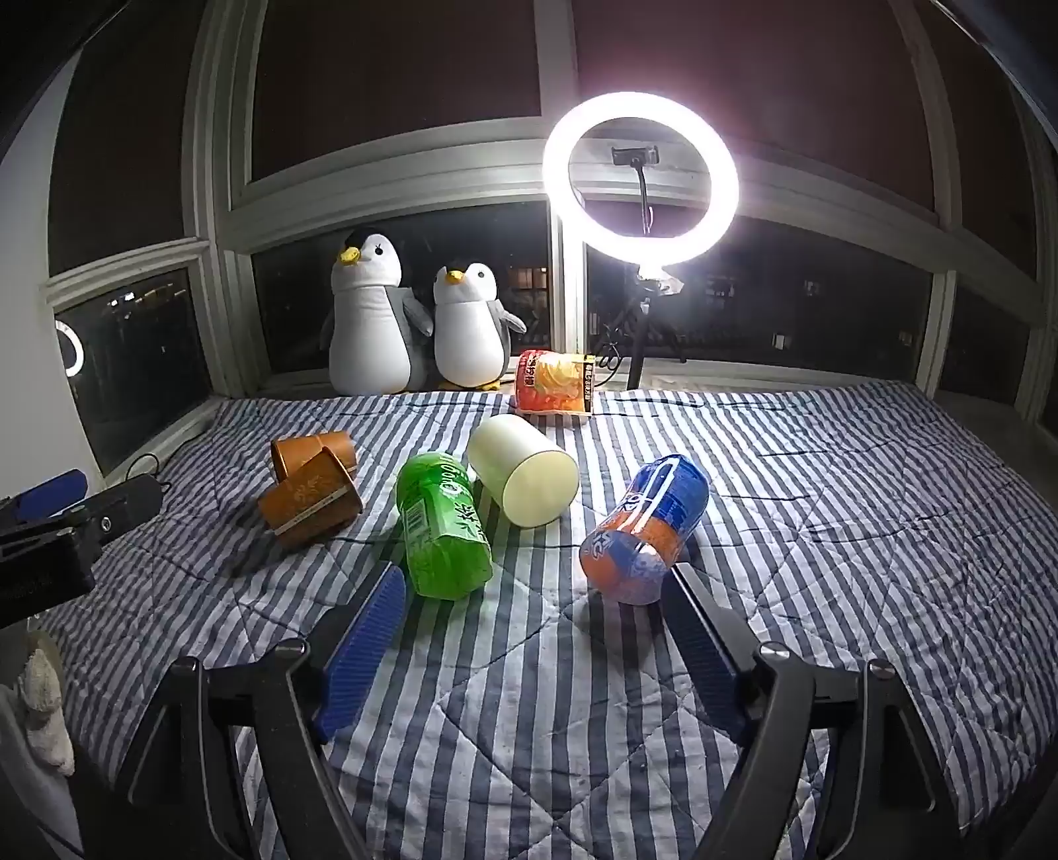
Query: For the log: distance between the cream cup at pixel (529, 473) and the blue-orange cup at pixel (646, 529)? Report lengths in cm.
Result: Roughly 11.2 centimetres.
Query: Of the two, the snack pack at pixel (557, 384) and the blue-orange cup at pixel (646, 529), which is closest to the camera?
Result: The blue-orange cup.
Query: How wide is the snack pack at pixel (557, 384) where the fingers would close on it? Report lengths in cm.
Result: Roughly 9.9 centimetres.
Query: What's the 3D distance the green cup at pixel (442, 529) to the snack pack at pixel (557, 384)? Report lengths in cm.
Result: Roughly 29.0 centimetres.
